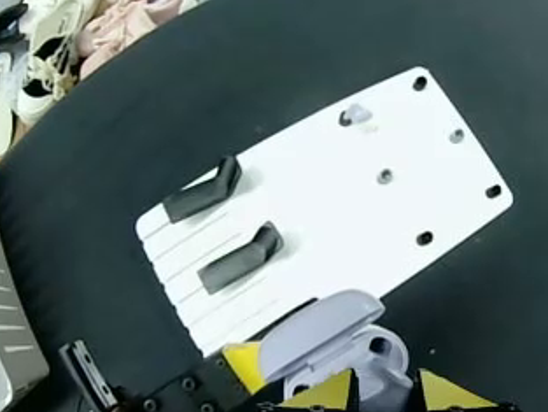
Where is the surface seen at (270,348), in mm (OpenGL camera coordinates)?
(-3, -48, -120)

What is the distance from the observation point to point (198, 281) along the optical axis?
28.8 centimetres

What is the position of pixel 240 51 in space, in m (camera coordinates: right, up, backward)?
(-0.040, 0.150, -0.344)

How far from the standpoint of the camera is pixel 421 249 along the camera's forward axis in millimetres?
279

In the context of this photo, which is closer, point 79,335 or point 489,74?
point 79,335

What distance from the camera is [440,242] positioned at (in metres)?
0.279

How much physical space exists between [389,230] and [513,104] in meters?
0.198

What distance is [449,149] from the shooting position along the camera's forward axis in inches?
11.67

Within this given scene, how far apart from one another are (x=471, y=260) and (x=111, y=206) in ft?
1.069

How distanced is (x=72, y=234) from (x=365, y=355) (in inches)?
12.17

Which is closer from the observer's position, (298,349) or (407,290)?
(298,349)

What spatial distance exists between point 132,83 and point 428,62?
0.980 feet

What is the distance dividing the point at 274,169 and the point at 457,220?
0.526 ft

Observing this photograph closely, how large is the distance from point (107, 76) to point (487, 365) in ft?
1.535

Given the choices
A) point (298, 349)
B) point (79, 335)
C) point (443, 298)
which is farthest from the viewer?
point (79, 335)

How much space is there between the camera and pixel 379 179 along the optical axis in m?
0.292

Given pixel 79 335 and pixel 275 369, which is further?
pixel 79 335

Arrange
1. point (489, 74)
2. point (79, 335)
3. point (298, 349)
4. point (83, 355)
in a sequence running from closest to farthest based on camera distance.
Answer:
point (298, 349) < point (83, 355) < point (79, 335) < point (489, 74)

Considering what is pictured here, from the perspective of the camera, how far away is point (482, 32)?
334mm

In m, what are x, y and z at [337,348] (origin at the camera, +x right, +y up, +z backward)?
(0.019, -0.047, -0.115)

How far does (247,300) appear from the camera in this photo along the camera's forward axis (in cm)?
28.2

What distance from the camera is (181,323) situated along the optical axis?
0.952ft

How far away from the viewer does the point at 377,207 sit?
0.950 ft
